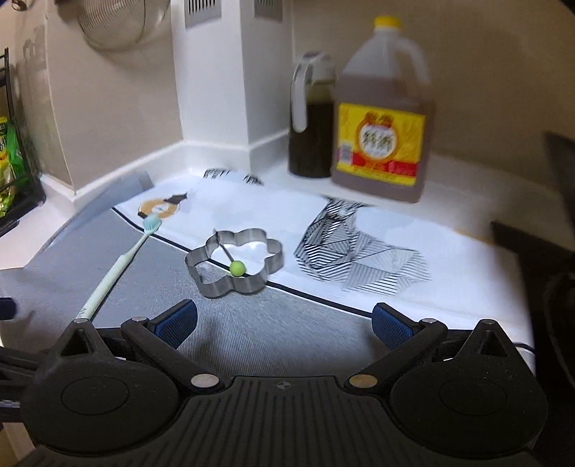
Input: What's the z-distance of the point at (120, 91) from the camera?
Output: About 11.7 inches.
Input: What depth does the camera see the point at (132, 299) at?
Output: 7.9 inches or so.
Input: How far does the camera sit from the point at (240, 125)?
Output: 14.6 inches.
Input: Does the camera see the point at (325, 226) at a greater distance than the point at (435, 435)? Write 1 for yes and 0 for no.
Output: 1
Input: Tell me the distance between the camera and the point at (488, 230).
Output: Maybe 11.2 inches.
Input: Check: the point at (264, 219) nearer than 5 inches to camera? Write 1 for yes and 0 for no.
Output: 0
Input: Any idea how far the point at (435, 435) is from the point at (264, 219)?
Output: Straight line: 10.5 inches.
